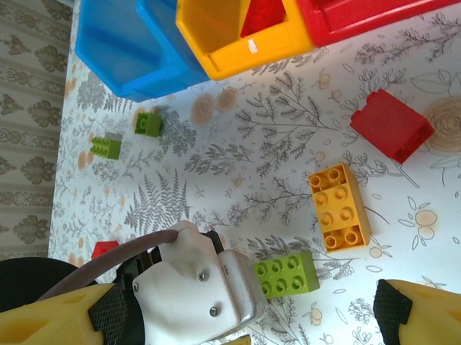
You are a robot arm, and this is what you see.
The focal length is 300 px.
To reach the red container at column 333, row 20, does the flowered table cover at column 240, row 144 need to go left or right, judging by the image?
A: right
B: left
A: right
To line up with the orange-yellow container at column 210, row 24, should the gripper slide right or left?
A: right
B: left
B: left
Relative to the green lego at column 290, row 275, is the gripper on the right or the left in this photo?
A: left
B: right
A: left
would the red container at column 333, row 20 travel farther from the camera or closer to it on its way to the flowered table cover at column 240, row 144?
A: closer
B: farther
B: farther
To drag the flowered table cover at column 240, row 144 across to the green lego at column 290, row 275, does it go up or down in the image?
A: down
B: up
A: down
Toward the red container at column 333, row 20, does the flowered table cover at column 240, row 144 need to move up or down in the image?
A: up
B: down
A: up
